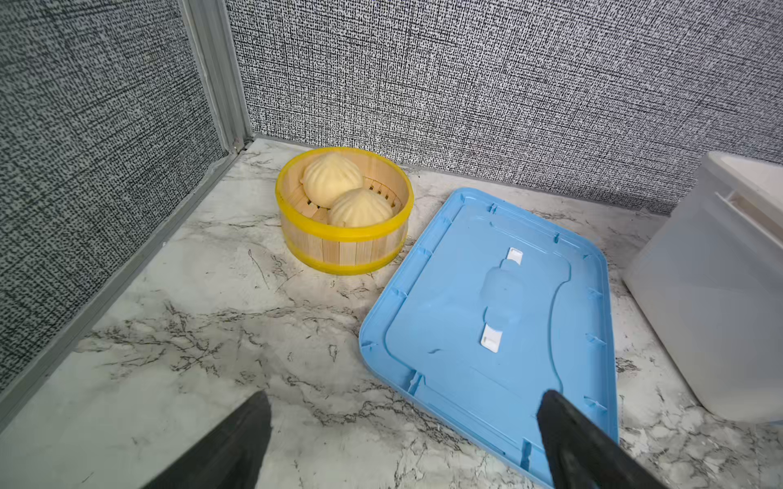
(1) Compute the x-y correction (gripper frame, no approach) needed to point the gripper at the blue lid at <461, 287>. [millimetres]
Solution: Right by 73 mm, then down by 98 mm
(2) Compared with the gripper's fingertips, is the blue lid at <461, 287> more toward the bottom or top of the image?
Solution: Top
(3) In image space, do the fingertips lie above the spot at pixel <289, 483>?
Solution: Yes
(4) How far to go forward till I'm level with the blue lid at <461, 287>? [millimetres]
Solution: 216 mm
